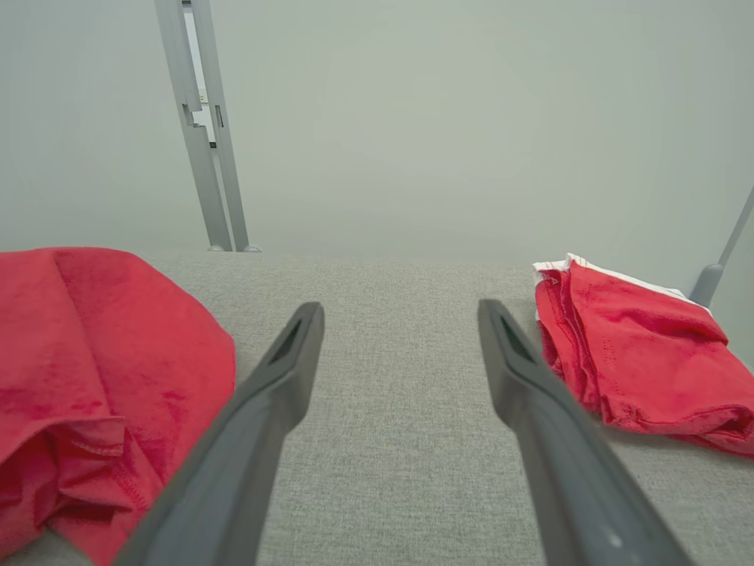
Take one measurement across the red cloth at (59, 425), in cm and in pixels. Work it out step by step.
Physical size: about 15.4 cm
Edge pixels: (59, 249), (59, 532)
Size in pixels = 532 - 249 = 283 px
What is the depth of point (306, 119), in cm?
67.1
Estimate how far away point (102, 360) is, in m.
0.209
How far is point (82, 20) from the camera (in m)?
0.601
